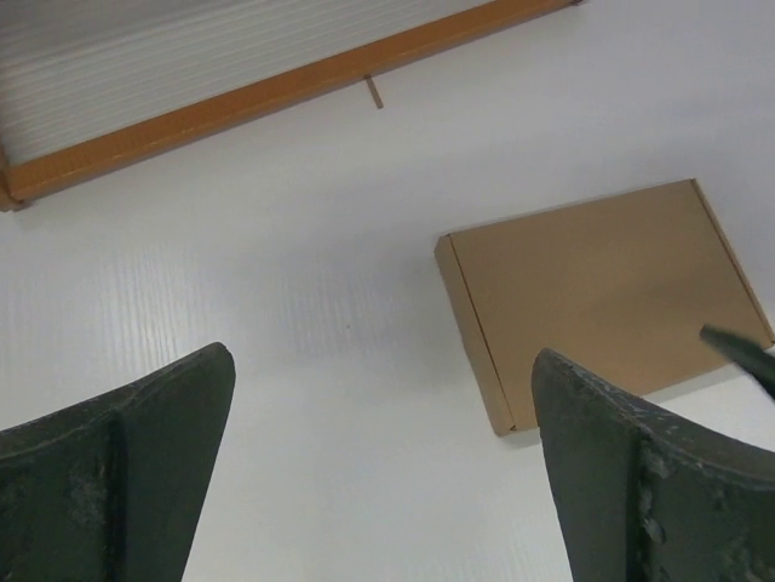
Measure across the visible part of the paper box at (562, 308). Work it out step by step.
Actual size ~ 20.3 cm
Endpoints: (462, 339), (736, 257)
Size in pixels = sqrt((736 - 462)**2 + (339 - 257)**2) = 286 px
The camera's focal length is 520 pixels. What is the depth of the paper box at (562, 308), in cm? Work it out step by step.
Distance from the camera = focal length * actual size / size in pixels = 520 * 20.3 / 286 = 36.9 cm
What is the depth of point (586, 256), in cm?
35.0
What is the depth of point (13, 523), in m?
0.066
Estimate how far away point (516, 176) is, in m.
0.401
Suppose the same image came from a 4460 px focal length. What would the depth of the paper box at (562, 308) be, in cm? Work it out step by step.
Distance from the camera = focal length * actual size / size in pixels = 4460 * 20.3 / 286 = 316.6 cm
